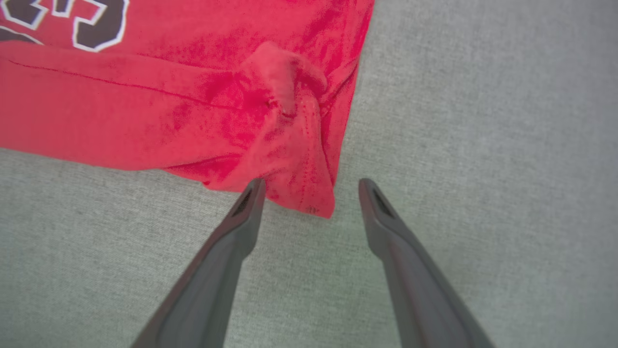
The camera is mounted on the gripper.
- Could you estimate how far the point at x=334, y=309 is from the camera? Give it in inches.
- approx. 5.5 in
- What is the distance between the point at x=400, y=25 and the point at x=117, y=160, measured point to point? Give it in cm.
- approx. 18.4 cm
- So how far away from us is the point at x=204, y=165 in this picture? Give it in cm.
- approx. 12.8 cm
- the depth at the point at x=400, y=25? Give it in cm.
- approx. 14.7 cm
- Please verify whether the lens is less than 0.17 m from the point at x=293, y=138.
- yes
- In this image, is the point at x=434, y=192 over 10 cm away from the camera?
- yes
